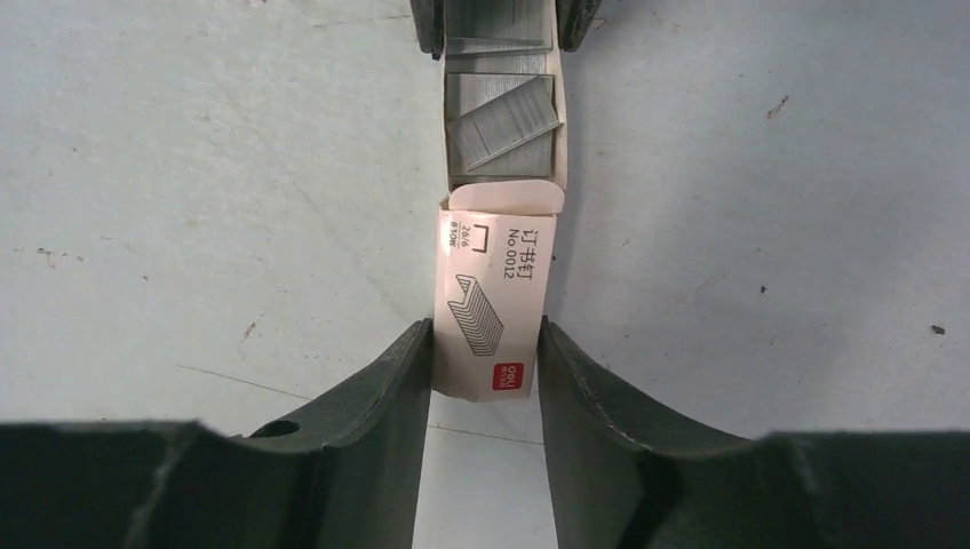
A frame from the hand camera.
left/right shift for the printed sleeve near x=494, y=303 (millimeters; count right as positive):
3
